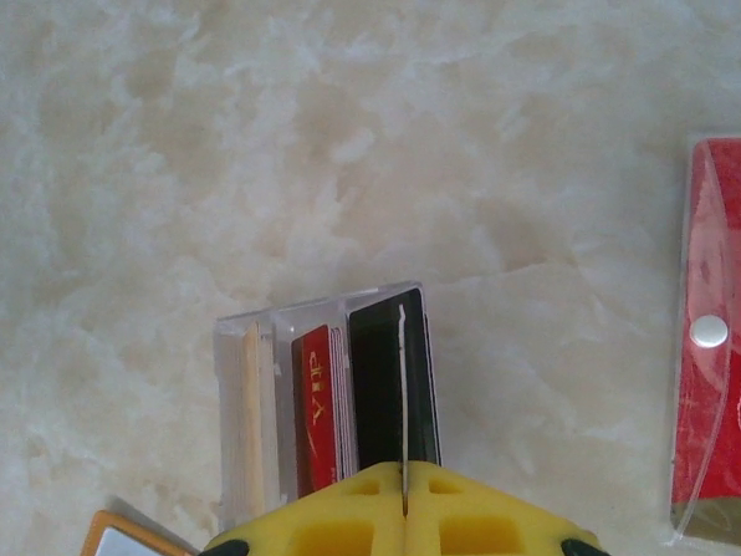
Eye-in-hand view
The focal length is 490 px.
Operator: To get my fingers lined up with the red card at column 734, row 481, which way and how far do I move sideways?
Robot: Right by 0.127 m.
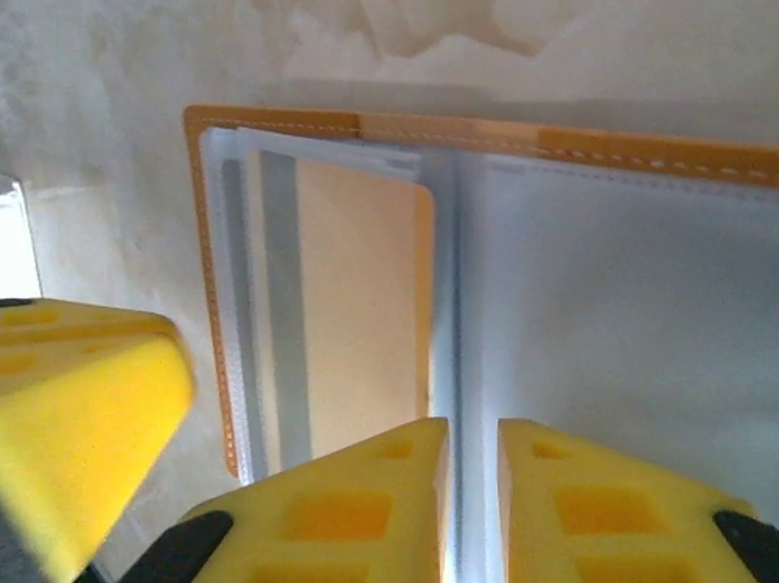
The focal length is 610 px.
Operator: To get my fingers lined up with the card holder at column 714, row 324, which way and how far do I move sideways?
Robot: Right by 0.032 m.
